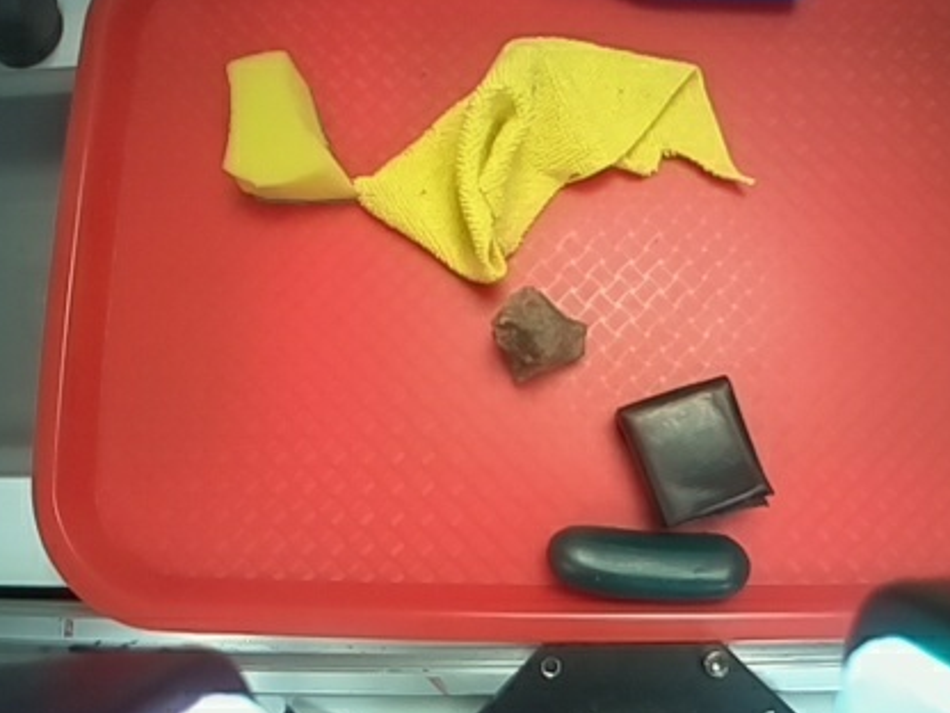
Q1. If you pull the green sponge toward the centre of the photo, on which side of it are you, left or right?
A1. Right

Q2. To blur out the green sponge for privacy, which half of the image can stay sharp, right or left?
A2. Right

